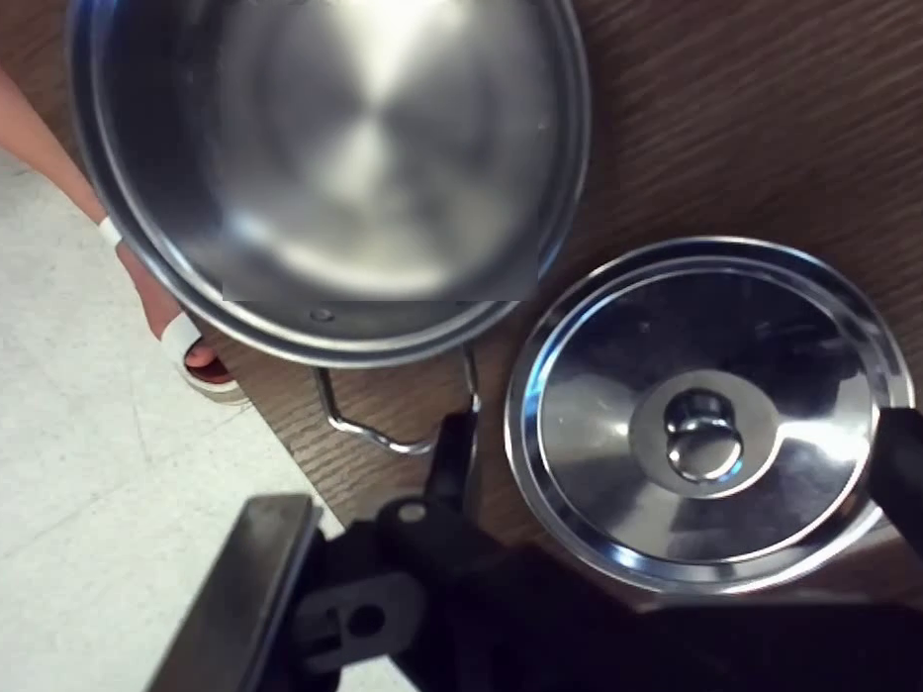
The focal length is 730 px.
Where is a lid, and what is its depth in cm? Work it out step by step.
Position in the image: (708, 372)
Opposite edges: (652, 589), (757, 241)
Apparent size = √((757 − 652)² + (589 − 241)²) = 363 px
Real size ≈ 9.1 cm
Distance from the camera = focal length × real size / apparent size = 730 × 9.1 / 363 = 18.3 cm
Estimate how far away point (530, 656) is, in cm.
8.3
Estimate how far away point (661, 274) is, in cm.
16.4
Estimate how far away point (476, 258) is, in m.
0.17
